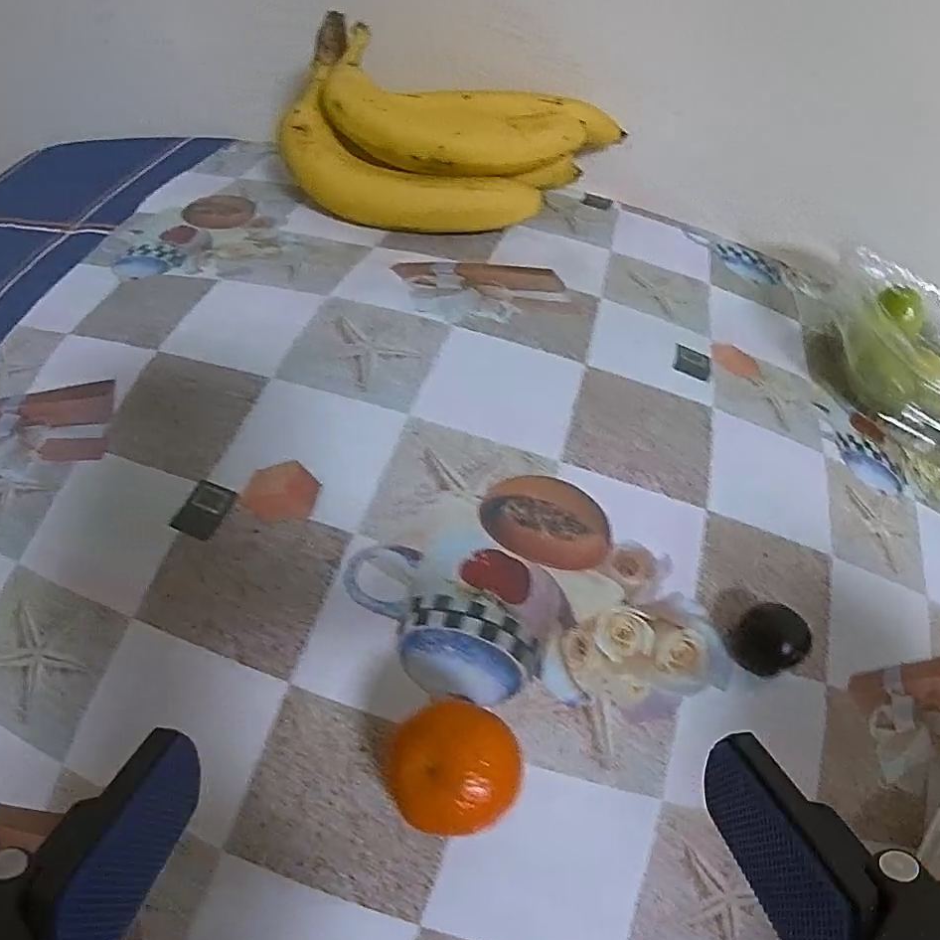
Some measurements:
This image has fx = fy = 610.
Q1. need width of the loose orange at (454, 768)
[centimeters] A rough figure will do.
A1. The loose orange at (454, 768): about 4 centimeters.

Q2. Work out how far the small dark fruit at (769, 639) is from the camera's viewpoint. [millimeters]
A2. Roughly 198 millimeters from the viewpoint.

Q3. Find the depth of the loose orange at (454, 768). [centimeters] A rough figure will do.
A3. 16 centimeters from the camera.

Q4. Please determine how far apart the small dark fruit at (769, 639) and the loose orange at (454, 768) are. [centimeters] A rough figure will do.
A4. approx 12 centimeters

